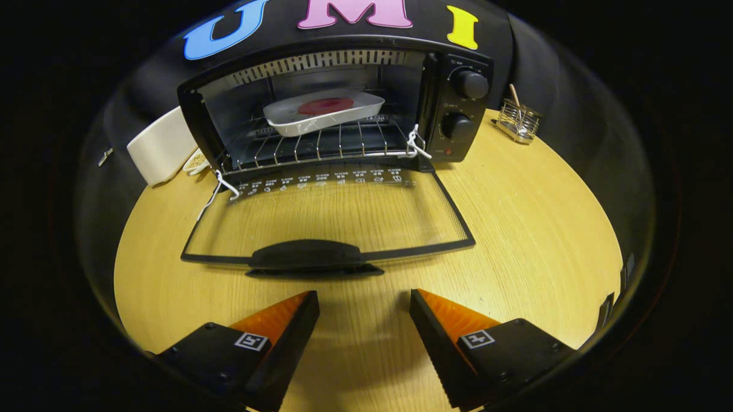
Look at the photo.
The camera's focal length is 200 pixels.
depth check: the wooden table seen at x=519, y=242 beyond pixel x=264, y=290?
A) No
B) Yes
B
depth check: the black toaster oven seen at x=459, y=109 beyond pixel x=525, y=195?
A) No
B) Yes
A
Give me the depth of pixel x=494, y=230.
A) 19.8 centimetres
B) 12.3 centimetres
A
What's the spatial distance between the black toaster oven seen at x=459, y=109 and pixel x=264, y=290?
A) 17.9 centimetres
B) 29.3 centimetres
B
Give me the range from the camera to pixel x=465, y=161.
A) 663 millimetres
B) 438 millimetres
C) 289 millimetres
C
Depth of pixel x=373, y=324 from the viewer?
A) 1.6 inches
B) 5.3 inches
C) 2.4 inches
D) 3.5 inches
B
